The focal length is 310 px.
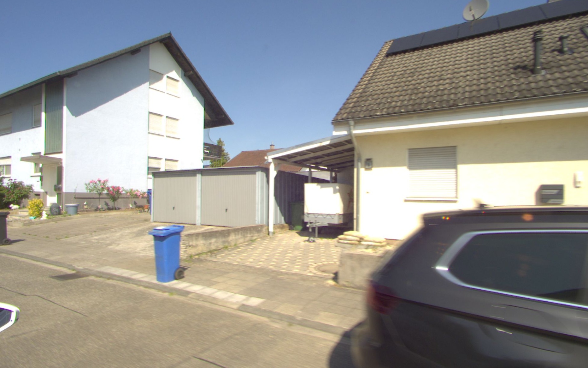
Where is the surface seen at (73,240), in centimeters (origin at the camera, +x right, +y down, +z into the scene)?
(-697, 173, 975)

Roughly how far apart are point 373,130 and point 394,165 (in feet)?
3.53

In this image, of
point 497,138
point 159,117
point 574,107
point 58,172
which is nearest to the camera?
point 574,107

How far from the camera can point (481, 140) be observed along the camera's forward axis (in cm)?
713

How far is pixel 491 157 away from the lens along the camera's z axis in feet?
23.0

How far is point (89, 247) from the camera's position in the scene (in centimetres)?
863

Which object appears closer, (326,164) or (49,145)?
(326,164)

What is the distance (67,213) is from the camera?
49.3ft

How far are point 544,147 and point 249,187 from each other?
7.95 metres

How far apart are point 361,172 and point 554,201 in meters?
4.12

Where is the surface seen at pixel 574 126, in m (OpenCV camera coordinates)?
(5.71, -1.13, 6.32)

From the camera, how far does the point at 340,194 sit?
30.6 feet

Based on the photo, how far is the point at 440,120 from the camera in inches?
277

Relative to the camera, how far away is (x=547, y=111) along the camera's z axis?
6.08m

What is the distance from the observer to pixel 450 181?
24.5 feet

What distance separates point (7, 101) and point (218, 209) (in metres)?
20.3

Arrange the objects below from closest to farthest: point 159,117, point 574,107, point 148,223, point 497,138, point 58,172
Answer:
point 574,107, point 497,138, point 148,223, point 58,172, point 159,117

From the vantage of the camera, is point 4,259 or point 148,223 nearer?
point 4,259

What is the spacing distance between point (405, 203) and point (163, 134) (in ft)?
58.4

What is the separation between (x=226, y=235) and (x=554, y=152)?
7.81m

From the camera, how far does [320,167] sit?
534 inches

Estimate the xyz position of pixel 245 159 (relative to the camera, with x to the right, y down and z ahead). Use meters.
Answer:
(-6.39, -3.11, 40.73)

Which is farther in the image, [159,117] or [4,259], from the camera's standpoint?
[159,117]
